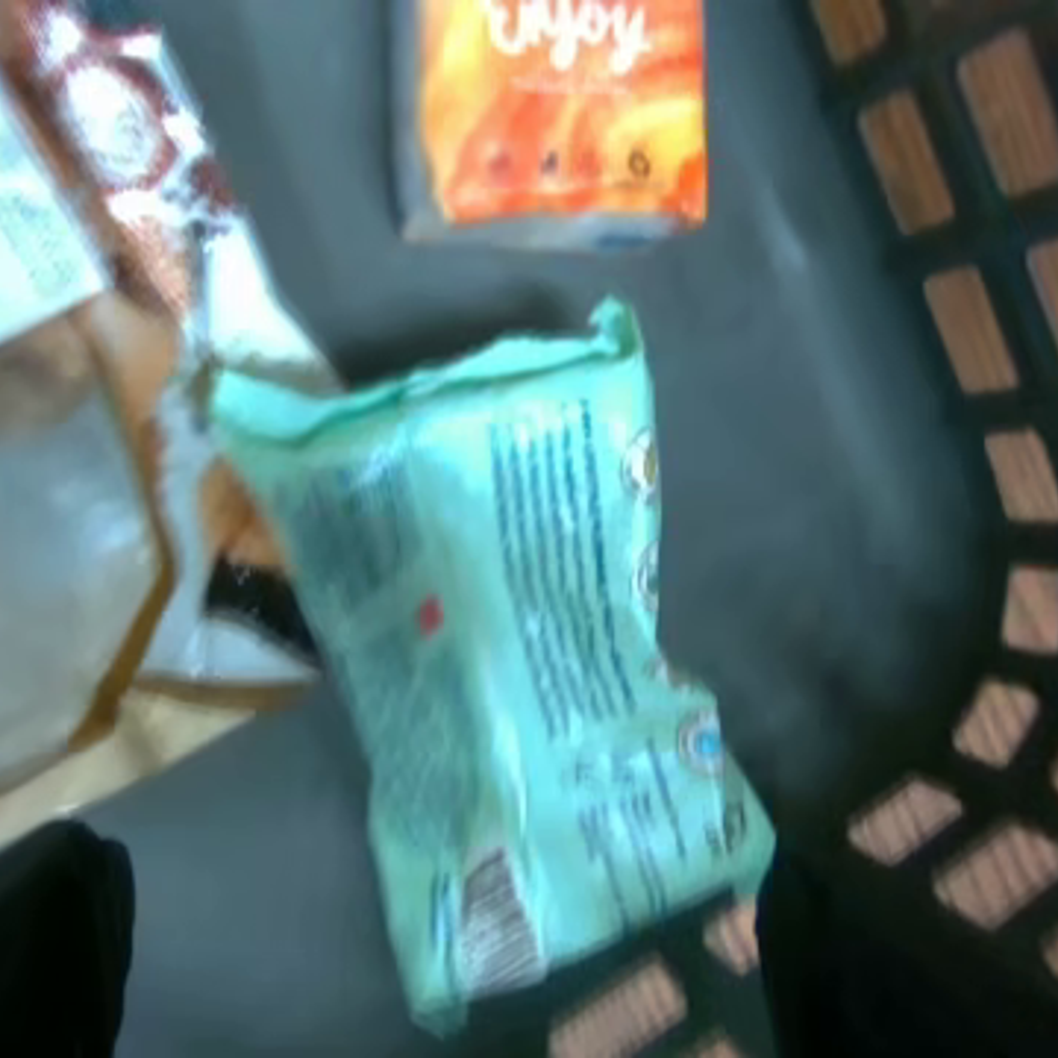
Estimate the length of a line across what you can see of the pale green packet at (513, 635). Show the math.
Physical size ≈ 11.1 cm
Endpoints: (425, 373), (615, 938)
Size in pixels = √((615 - 425)² + (938 - 373)²) = 596 px
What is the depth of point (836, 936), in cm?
7.9
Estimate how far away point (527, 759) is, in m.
0.170
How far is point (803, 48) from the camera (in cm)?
19.4
